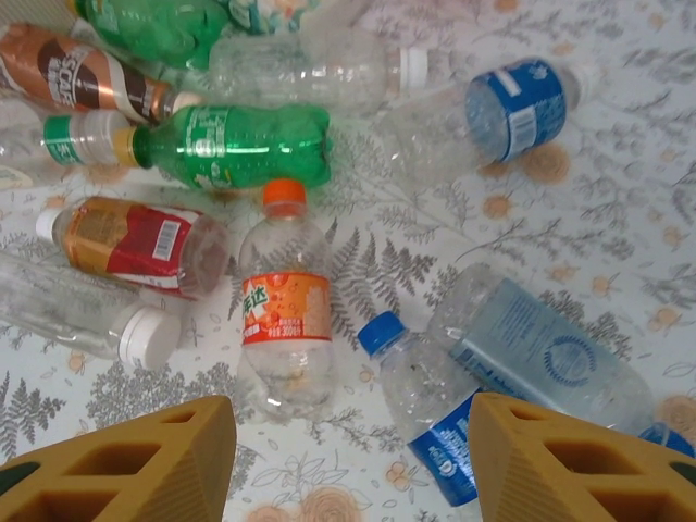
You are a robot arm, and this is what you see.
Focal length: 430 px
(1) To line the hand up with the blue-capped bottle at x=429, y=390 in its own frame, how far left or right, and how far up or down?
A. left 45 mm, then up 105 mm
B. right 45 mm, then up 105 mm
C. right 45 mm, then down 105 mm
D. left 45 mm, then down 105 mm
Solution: C. right 45 mm, then down 105 mm
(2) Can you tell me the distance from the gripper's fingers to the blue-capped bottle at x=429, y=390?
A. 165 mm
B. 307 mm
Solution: A. 165 mm
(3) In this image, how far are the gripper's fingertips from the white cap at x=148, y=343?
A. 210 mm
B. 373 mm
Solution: A. 210 mm
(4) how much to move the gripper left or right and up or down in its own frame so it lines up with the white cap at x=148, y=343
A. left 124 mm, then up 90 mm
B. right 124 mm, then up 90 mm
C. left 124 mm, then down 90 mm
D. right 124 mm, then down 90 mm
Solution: C. left 124 mm, then down 90 mm
